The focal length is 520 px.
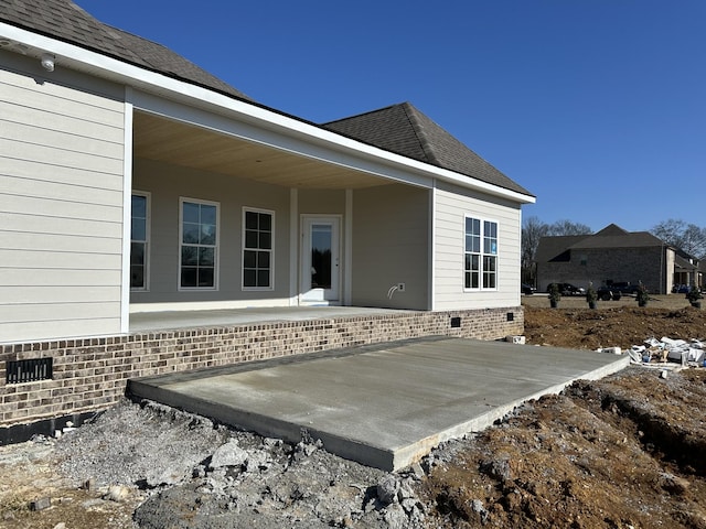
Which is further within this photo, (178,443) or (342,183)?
(342,183)

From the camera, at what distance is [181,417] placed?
4.25 m

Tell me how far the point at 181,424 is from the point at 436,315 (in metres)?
6.13

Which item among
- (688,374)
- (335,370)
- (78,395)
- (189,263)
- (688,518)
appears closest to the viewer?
(688,518)

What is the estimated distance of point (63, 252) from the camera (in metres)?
4.61

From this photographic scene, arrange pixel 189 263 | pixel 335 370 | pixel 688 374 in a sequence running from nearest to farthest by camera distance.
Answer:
pixel 335 370 < pixel 688 374 < pixel 189 263

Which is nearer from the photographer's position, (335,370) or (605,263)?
(335,370)

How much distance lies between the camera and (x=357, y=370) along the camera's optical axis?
19.1 ft

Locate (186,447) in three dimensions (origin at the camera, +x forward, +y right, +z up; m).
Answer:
(3.69, -1.18, -1.30)

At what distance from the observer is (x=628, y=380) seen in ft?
19.5

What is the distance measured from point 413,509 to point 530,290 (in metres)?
44.1

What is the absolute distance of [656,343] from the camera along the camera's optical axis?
11.0 meters

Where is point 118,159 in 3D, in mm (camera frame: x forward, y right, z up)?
(5000, -2253, 1012)

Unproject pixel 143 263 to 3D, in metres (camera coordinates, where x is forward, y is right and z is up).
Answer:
(8.18, -3.29, 0.01)

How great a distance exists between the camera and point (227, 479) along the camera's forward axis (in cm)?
311

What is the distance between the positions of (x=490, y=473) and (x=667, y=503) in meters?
1.02

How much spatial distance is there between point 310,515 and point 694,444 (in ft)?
10.3

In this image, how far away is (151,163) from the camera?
27.0 feet

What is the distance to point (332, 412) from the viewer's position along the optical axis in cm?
394

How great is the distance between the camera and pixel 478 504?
8.77 ft

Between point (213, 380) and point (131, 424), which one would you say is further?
point (213, 380)

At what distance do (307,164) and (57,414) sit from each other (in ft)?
16.9

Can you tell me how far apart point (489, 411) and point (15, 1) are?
5.46m
